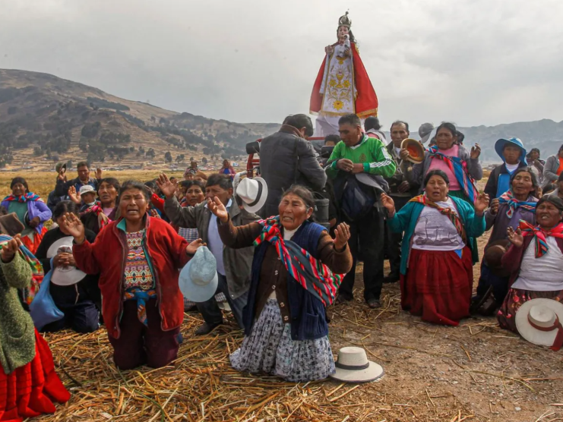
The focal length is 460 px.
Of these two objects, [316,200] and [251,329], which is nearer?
[251,329]

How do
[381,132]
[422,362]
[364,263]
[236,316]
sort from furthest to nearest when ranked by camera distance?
[381,132], [364,263], [236,316], [422,362]

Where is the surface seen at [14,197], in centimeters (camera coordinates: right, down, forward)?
(-403, -20, 716)

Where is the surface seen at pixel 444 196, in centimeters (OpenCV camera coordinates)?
(190, -17, 533)

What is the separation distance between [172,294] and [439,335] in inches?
112

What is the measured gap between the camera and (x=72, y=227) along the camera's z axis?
3655 mm

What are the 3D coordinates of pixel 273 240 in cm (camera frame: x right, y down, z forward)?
(-6, 25, 387)

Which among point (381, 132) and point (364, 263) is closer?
point (364, 263)

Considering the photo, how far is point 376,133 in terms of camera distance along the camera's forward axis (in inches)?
288

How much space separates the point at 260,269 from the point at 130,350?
1.41m

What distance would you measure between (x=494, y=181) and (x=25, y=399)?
20.6ft

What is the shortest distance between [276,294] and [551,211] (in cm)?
306

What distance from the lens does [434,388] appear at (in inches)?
149

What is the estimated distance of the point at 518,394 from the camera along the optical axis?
368 cm

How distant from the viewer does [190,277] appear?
12.4ft

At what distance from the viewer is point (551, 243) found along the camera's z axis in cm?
476

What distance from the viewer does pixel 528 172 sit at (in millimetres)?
5367

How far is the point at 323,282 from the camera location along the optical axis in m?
3.81

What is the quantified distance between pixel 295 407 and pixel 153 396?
1.15 m

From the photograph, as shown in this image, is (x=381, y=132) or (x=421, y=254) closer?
(x=421, y=254)

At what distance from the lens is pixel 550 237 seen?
4.80 metres

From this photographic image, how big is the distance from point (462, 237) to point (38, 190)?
3092 cm

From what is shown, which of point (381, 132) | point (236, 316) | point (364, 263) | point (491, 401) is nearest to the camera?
point (491, 401)
